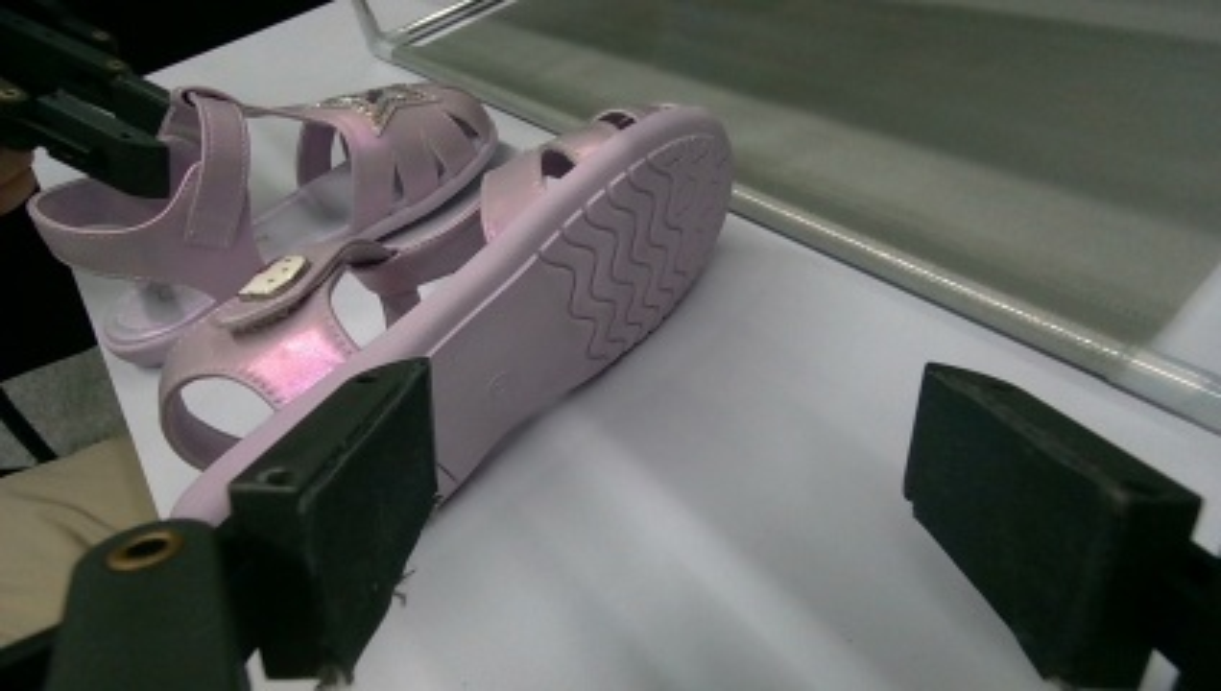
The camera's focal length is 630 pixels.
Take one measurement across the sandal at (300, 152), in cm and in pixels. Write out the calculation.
Physical span ≈ 14.3 cm
Edge pixels: (91, 270), (423, 84)
Apparent span = √((423 − 91)² + (270 − 84)²) = 381 px
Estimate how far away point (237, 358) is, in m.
0.140
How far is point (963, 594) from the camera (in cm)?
13.4
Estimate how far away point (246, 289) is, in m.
0.145
